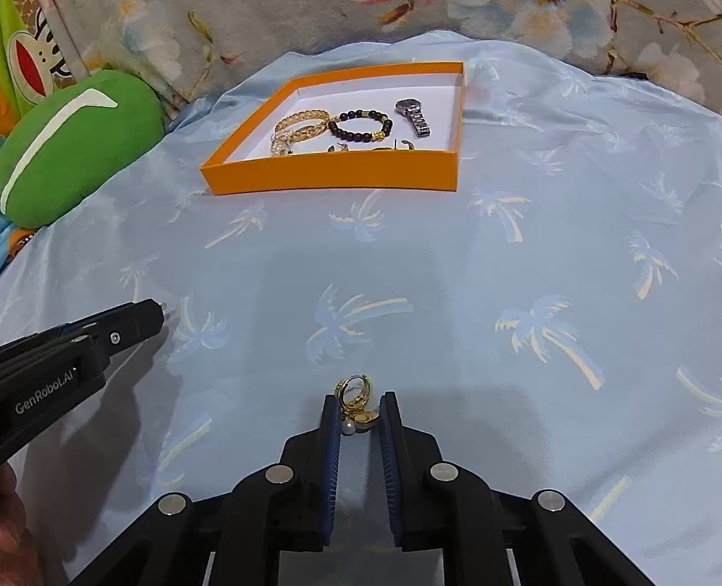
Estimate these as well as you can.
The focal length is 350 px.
depth to the gold pearl-drop earring seen at (355, 397)	0.13 metres
farther from viewpoint the surface at (622, 248) vs the surface at (401, 430)	the surface at (622, 248)
nearest pick (the surface at (149, 135), the surface at (648, 435))	the surface at (648, 435)
farther from camera (the surface at (507, 473) vs the surface at (208, 263))	the surface at (208, 263)
distance from camera to the surface at (562, 406)	0.11 metres
d(the surface at (648, 435), the gold pearl-drop earring seen at (355, 397))	0.12 metres
